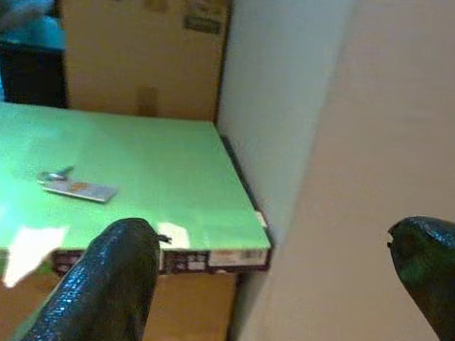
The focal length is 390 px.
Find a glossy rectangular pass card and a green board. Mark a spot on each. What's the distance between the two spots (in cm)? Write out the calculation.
Glossy rectangular pass card: pixel (86, 190), depth ≈ 50.8 cm
Green board: pixel (162, 180), depth ≈ 57.9 cm
Offset in the image plane ≈ 8.6 cm
Depth offset = 57.9 − 50.8 = 7.1 cm
Total distance = √(offset in the image plane² + depth offset²) = √(8.6² + 7.1²) = 11.2 cm
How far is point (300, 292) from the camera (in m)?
0.52
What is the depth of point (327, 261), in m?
0.49
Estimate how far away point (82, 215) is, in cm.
46.7
